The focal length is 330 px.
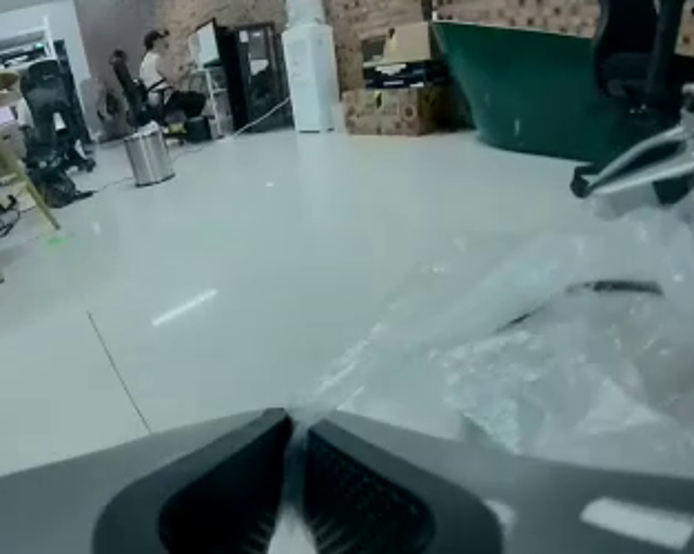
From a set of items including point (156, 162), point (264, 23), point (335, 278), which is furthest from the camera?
point (264, 23)

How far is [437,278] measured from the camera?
2.239 ft

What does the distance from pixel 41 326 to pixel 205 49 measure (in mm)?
3387

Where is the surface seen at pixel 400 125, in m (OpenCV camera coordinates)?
(0.364, -0.975, 2.050)

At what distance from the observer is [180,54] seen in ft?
12.14

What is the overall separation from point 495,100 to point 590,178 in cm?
67.9

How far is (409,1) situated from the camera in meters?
1.91

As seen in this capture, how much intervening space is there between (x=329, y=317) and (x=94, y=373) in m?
0.44

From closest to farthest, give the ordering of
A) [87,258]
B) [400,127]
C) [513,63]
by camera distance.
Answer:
[87,258] → [513,63] → [400,127]

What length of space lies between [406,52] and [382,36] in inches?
8.36

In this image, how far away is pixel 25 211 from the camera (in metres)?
1.58

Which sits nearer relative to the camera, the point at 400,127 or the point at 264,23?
the point at 400,127

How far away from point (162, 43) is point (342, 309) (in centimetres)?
401.7

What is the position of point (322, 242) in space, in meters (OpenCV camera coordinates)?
(-0.062, -0.089, 0.858)

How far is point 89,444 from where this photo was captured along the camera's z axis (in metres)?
0.37

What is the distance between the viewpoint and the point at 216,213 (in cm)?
112.2

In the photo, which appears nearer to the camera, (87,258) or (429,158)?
(87,258)

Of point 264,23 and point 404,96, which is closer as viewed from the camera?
point 404,96

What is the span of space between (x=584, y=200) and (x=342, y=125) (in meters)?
1.86

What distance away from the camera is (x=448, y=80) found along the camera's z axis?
77.15 inches

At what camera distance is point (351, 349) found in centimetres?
53.4

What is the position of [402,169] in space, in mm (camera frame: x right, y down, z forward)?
(245, -459, 1403)

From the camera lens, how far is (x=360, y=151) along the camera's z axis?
1765mm
